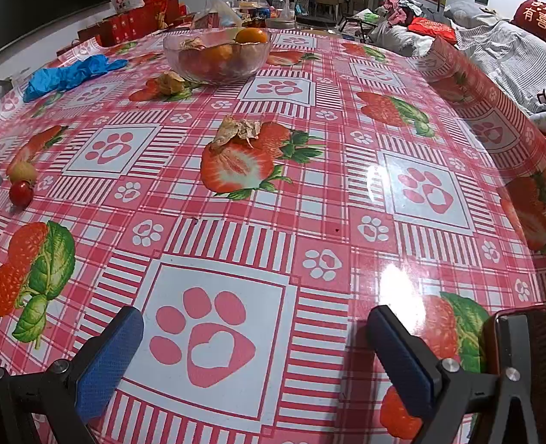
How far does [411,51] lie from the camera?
133.9 cm

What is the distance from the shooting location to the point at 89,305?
0.351 feet

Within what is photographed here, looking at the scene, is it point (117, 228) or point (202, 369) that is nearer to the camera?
point (202, 369)

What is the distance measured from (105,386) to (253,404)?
5.7 cm

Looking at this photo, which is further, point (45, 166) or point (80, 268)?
point (45, 166)

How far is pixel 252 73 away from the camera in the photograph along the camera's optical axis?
10.23 inches

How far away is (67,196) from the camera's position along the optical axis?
0.15m

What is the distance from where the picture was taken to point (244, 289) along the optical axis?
4.72 inches

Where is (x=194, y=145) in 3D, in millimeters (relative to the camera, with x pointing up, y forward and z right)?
(58, 188, -58)

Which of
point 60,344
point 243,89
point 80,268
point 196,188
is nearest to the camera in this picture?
point 60,344

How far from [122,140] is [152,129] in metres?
0.03

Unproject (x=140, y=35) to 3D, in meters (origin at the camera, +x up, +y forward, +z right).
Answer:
(1.590, 1.611, -1.066)

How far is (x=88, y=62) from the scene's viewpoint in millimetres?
308

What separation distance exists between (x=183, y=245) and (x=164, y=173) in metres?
0.06

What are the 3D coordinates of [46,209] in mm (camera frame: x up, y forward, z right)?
(12, 145, -168)

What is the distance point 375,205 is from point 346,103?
0.14m

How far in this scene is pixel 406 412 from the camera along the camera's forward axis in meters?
0.09

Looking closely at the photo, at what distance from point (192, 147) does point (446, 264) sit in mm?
189

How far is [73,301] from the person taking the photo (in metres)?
0.11

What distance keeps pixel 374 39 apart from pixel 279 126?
2.45 meters

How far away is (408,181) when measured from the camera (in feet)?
0.57

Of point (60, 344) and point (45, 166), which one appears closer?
point (60, 344)

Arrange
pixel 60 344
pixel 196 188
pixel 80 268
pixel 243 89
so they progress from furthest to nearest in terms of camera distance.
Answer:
pixel 243 89, pixel 196 188, pixel 80 268, pixel 60 344
